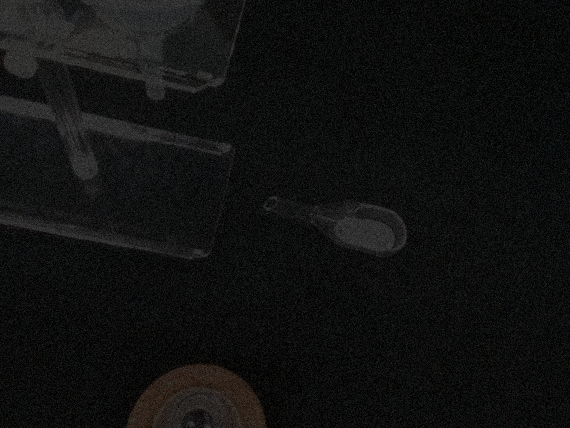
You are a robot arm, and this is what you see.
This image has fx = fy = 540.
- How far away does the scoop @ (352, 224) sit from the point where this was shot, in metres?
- 0.401 metres
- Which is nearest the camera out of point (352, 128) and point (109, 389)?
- point (109, 389)
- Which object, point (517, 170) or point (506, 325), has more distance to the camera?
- point (517, 170)
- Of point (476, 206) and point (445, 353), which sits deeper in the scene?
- point (476, 206)
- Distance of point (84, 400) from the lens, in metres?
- 0.330 metres
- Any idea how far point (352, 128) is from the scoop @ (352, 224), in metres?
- 0.094 metres
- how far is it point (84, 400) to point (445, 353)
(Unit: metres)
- 0.236 metres
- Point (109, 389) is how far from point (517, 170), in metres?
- 0.355 metres
